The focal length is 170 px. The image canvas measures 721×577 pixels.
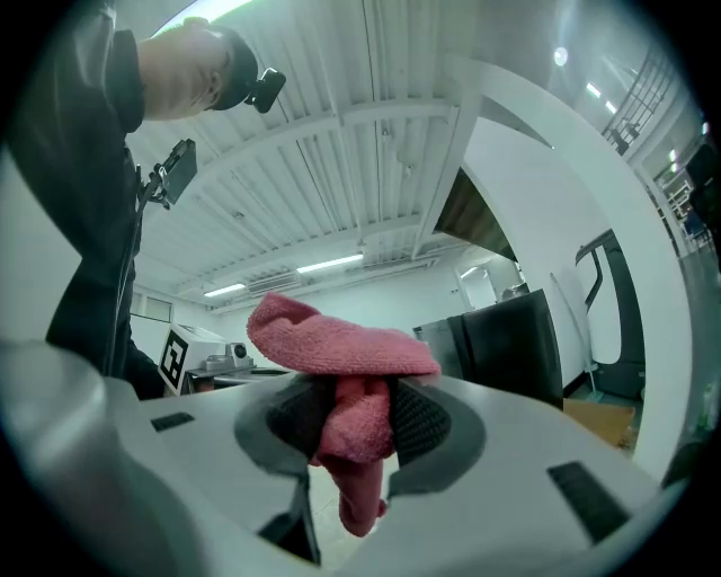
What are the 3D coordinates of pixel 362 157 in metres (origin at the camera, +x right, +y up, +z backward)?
(0.049, 1.371, -1.583)

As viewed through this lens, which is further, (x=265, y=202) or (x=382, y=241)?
(x=382, y=241)

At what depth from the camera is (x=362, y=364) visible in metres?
0.09

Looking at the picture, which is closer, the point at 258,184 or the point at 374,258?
the point at 258,184

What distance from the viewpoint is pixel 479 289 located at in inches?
148.83

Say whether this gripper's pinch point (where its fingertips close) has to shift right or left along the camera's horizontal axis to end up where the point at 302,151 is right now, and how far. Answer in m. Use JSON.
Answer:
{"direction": "left", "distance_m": 0.541}

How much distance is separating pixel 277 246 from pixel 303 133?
6.535 ft

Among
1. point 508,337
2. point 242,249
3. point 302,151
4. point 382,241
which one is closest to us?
point 508,337

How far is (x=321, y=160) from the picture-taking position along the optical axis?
1545 mm

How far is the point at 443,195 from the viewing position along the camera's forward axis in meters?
1.94

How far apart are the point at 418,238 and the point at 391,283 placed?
1.46 metres

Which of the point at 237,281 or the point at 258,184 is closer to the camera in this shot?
the point at 258,184

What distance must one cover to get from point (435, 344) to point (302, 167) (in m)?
1.98

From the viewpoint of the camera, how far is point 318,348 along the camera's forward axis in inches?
3.35

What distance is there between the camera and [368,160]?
1.64m

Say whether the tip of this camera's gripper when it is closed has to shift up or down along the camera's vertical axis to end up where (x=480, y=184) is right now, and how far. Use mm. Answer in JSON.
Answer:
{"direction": "up", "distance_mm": 1044}

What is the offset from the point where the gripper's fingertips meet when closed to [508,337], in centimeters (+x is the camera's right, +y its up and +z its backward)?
(43.1, -9.7, -26.7)

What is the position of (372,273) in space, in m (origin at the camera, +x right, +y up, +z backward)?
(0.329, 0.250, -3.805)

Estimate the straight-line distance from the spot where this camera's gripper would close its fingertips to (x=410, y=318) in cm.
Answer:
393.2

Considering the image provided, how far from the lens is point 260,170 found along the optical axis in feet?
4.78

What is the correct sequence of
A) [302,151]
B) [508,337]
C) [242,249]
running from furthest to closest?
[242,249] → [302,151] → [508,337]

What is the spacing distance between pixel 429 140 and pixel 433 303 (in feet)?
10.76

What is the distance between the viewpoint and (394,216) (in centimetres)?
265.1

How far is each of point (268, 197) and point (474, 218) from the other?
3008 mm

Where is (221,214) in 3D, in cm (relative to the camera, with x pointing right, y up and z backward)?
(-178.7, 91.5, -178.6)

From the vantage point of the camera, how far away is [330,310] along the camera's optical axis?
4.04 m

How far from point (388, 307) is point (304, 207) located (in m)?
2.78
